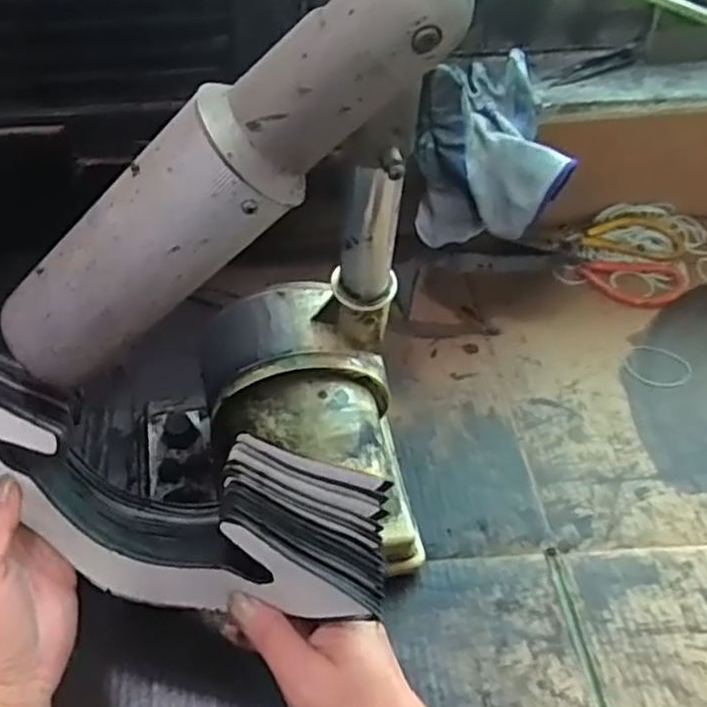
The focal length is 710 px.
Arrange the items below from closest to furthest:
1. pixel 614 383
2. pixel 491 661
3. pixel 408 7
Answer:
pixel 408 7, pixel 491 661, pixel 614 383

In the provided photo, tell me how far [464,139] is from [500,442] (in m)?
0.27

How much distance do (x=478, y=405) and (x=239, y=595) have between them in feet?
1.15

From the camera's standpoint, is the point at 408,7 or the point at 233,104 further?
the point at 233,104

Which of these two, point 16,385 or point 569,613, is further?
point 569,613

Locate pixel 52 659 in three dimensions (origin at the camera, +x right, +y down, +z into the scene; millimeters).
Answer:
(-168, 169, 389)

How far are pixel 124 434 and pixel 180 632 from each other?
0.18 metres

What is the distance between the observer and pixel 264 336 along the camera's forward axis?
1.524ft

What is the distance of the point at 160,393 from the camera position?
0.67m

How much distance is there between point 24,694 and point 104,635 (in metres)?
0.18

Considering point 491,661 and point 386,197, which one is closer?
point 386,197

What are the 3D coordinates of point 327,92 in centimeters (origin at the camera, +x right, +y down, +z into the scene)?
(-1.1, -10.1, 27.1)

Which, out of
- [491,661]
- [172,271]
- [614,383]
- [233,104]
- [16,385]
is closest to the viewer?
[233,104]

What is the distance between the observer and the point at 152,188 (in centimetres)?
29.6

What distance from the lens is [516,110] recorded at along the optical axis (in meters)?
0.65

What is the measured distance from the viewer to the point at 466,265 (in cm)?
67.7

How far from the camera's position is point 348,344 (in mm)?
477

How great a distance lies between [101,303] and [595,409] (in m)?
0.51

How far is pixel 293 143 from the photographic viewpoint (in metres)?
0.29

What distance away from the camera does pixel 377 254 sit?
42.0 centimetres

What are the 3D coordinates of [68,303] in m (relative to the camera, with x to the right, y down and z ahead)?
(-0.139, -0.024, 0.329)

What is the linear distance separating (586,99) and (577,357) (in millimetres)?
256

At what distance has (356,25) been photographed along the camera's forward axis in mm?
259
